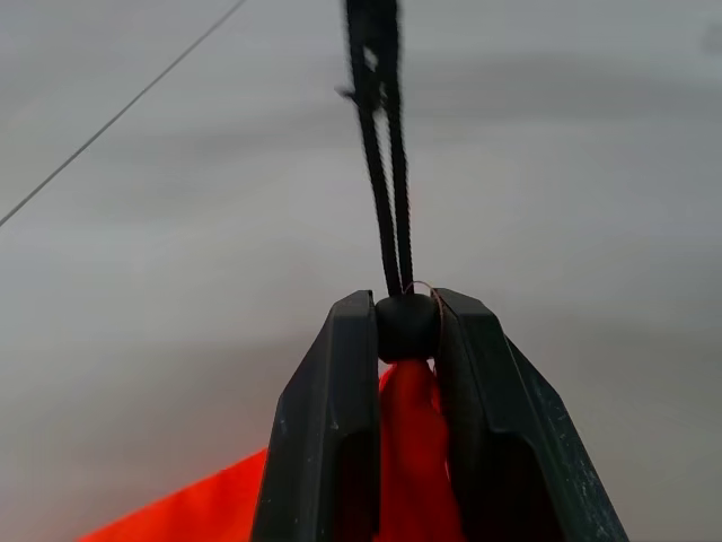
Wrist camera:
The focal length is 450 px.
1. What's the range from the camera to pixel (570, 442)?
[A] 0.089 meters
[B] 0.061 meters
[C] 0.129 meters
[B] 0.061 meters
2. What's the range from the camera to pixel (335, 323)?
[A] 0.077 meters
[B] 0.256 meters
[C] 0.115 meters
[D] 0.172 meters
[A] 0.077 meters
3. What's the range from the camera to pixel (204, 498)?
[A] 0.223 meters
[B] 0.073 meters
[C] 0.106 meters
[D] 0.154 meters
[C] 0.106 meters
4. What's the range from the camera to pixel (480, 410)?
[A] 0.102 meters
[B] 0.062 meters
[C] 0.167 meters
[B] 0.062 meters
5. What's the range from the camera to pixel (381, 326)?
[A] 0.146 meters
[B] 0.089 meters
[B] 0.089 meters
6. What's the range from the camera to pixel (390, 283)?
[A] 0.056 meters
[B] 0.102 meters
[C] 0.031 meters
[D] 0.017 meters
[B] 0.102 meters
